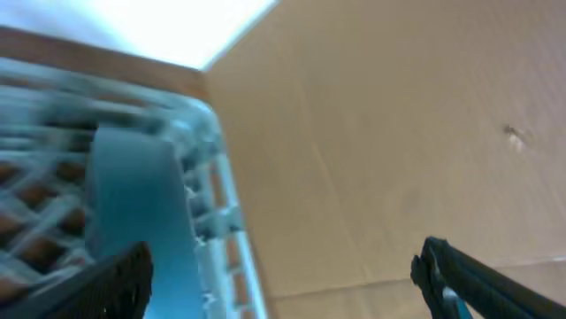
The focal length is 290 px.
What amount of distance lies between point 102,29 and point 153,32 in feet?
0.205

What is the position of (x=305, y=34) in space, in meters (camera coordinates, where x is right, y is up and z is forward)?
(0.034, 0.165, 0.381)

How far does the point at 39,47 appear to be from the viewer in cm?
32.8

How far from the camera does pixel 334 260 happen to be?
0.380m

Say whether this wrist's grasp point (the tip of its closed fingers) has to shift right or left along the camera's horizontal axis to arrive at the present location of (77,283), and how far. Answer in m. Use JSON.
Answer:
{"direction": "left", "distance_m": 0.047}

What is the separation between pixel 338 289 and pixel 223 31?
41.2 cm

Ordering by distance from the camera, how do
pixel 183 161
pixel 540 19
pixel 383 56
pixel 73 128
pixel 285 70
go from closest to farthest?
pixel 540 19 < pixel 73 128 < pixel 383 56 < pixel 183 161 < pixel 285 70

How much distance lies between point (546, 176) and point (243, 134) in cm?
36.1

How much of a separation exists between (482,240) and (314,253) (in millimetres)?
197

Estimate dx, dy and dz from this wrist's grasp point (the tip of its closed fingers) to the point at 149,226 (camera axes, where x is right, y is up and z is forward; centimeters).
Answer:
(-13.7, -3.6, 20.4)

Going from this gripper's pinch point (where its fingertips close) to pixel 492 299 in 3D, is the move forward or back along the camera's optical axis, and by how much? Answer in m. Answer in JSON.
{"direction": "back", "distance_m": 0.035}

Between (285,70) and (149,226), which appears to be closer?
(149,226)

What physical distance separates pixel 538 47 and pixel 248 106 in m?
0.337

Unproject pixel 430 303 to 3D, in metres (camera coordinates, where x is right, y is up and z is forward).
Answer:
(0.044, -0.042, 0.083)

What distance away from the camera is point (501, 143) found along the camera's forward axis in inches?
10.66

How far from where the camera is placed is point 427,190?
311 mm

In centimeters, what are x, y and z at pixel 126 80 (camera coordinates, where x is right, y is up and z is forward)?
(-21.6, 10.9, 39.9)

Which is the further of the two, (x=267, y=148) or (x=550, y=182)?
(x=267, y=148)

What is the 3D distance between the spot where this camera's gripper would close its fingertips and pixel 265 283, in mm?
380

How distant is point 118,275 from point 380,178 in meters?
0.309

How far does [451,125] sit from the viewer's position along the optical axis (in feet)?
0.962

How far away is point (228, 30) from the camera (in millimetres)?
446

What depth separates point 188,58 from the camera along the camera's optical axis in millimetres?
478

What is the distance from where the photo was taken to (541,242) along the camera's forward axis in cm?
26.2

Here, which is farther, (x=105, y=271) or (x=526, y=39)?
(x=526, y=39)

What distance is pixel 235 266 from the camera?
12.92 inches

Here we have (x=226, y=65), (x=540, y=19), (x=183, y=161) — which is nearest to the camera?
(x=540, y=19)
